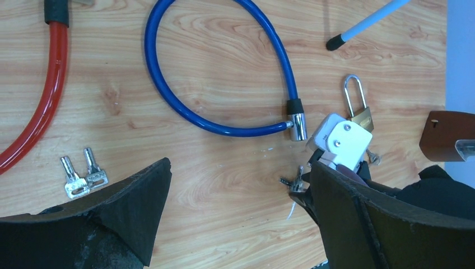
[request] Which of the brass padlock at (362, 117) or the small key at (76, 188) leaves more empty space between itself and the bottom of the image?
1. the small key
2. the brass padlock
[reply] 2
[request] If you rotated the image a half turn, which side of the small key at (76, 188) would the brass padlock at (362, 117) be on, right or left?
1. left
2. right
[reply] 1
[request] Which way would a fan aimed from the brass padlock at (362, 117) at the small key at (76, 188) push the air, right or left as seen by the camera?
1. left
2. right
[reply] 1
